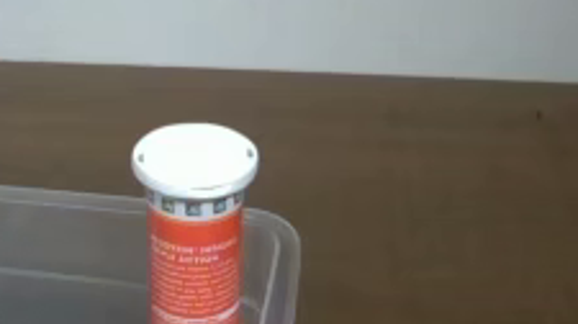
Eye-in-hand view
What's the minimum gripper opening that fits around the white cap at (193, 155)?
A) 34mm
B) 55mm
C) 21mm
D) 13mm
A
